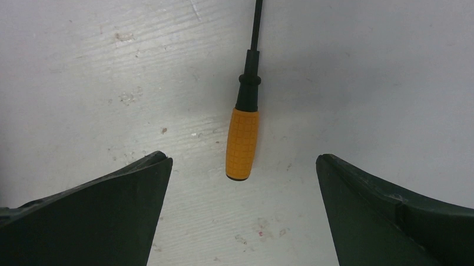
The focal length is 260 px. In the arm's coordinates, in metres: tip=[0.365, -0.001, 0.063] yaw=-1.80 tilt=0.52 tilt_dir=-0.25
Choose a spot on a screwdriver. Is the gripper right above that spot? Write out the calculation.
Screwdriver: pixel (243, 127)
Going straight down, the gripper lands at: (242, 132)
Gap right in the picture ~ 0.000 m
Gap up in the picture ~ 0.003 m
Picture right, in the arm's axes = (cos(yaw), sin(yaw)) = (cos(-1.80), sin(-1.80)) = (-0.227, -0.974)
Picture up, in the arm's axes = (-sin(yaw), cos(yaw)) = (0.974, -0.227)
Move = gap right * picture right + gap up * picture up = 0.000 * (-0.227, -0.974) + 0.003 * (0.974, -0.227) = (0.003, -0.001) m
New position = tip + move = (0.365, -0.001) + (0.003, -0.001) = (0.368, -0.002) m
Length of the move = sqrt(0.003**2 + (-0.001)**2) = 0.003 m
Lined up (within 0.02 m)? 0.003 < 0.02, so yes
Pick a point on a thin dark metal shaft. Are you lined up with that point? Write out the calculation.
Thin dark metal shaft: pixel (254, 46)
Going straight down, the gripper lands at: (242, 132)
Gap right in the picture ~ 0.008 m
Gap up in the picture ~ 0.058 m
Picture right, in the arm's axes = (cos(yaw), sin(yaw)) = (cos(-1.80), sin(-1.80)) = (-0.227, -0.974)
Picture up, in the arm's axes = (-sin(yaw), cos(yaw)) = (0.974, -0.227)
Move = gap right * picture right + gap up * picture up = 0.008 * (-0.227, -0.974) + 0.058 * (0.974, -0.227) = (0.055, -0.021) m
New position = tip + move = (0.365, -0.001) + (0.055, -0.021) = (0.420, -0.022) m
Length of the move = sqrt(0.055**2 + (-0.021)**2) = 0.059 m
Lined up (within 0.02 m)? 0.059 >= 0.02, so no
